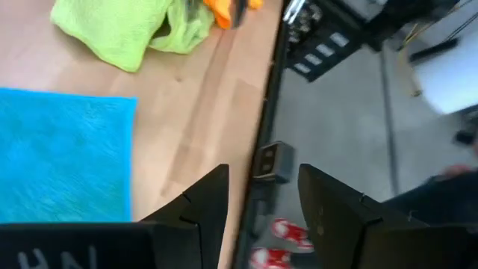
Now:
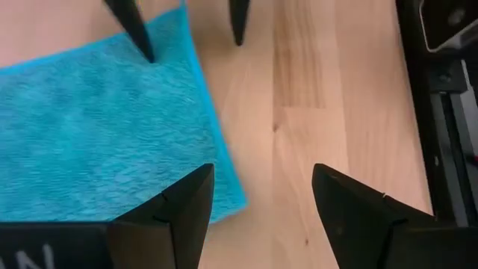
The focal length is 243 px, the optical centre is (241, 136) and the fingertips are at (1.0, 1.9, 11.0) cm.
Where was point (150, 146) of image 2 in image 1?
[77, 183]
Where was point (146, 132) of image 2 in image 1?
[77, 173]
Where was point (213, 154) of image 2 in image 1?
[119, 201]
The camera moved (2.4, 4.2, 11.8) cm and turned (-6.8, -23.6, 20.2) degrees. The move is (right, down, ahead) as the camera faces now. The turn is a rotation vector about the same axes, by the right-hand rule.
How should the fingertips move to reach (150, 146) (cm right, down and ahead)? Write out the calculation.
Same point in image 1: (77, 183)
Lens distortion: small
With the camera's turn undone = (77, 183) rotated by (6.8, 23.6, -20.2) degrees = (213, 178)
Shift in x = 213 − 150 = 63 px
Pixels from centre = 213 − 241 = -28 px
Depth = (focal length × move right − pixels from centre × move ahead) / shift = (243 × 2.4 − (-28) × 11.8) / 63 = (583.2 − (-330.4)) / 63 = 913.6 / 63 = 14.5 cm
Right of the camera = (x − centre x) × depth / focal length = (150 − 241) × 14.5 / 243 = -5.4 cm
Down from the camera = (y − centre y) × depth / focal length = (146 − 136) × 14.5 / 243 = 0.6 cm
From the fingertips = (right, down, depth) − fingertips = (-5.4, 0.6, 14.5) − (1.0, 1.9, 11.0) = (-6.4, -1.3, 3.5) cm
Between the fingers? no
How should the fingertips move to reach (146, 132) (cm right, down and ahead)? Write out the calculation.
Same point in image 1: (77, 173)
Lens distortion: small
With the camera's turn undone = (77, 173) rotated by (6.8, 23.6, -20.2) degrees = (210, 170)
Shift in x = 210 − 146 = 64 px
Pixels from centre = 210 − 241 = -31 px
Depth = (focal length × move right − pixels from centre × move ahead) / shift = (243 × 2.4 − (-31) × 11.8) / 64 = (583.2 − (-365.8)) / 64 = 949 / 64 = 14.8 cm
Right of the camera = (x − centre x) × depth / focal length = (146 − 241) × 14.8 / 243 = -5.8 cm
Down from the camera = (y − centre y) × depth / focal length = (132 − 136) × 14.8 / 243 = -0.2 cm
From the fingertips = (right, down, depth) − fingertips = (-5.8, -0.2, 14.8) − (1.0, 1.9, 11.0) = (-6.8, -2.1, 3.8) cm
Between the fingers? no
